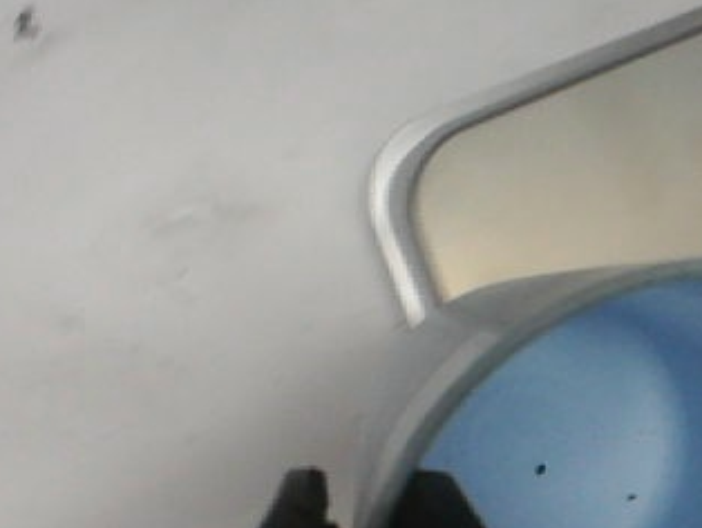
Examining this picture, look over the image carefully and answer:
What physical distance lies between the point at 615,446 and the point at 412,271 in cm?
8.4

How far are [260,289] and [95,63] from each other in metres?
0.076

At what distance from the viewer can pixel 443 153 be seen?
265 millimetres

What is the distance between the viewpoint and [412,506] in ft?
0.363

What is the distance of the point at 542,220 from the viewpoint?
265 mm

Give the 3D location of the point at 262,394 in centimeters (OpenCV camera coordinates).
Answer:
(-2.4, 3.5, 29.4)

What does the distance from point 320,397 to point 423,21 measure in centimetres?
10.9

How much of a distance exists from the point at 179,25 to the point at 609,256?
0.133 m

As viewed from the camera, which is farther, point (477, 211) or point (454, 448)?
point (477, 211)

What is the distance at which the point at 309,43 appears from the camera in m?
0.307

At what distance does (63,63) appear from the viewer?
0.992ft

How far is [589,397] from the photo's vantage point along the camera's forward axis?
194 mm

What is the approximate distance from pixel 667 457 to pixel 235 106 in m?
0.162

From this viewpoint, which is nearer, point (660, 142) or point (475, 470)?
point (475, 470)

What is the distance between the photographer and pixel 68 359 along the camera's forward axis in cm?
29.2

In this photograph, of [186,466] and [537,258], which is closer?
[537,258]

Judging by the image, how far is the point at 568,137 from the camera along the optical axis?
26.7cm

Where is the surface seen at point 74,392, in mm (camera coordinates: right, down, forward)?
(-73, 34, 291)

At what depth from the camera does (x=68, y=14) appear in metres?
0.304

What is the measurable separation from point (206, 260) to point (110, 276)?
0.085 ft

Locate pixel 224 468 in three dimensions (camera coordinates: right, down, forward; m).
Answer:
(-0.034, 0.055, 0.291)

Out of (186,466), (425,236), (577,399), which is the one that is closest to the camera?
(577,399)

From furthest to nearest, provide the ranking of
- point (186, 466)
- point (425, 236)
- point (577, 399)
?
point (186, 466), point (425, 236), point (577, 399)
